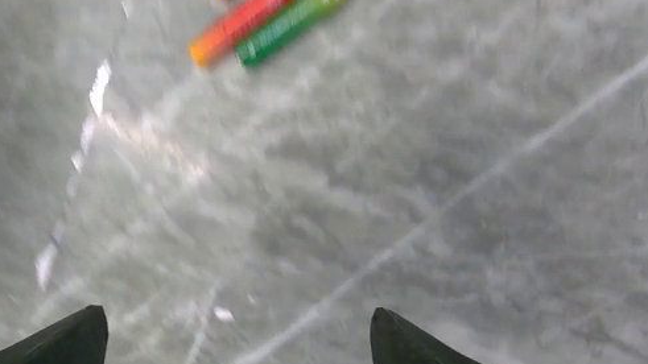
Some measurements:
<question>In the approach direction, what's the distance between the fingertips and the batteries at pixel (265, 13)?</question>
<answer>That'd be 4.0 inches.</answer>
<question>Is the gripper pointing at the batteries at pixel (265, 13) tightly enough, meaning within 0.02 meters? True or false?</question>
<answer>false</answer>
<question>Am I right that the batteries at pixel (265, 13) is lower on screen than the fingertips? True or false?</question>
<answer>False.</answer>
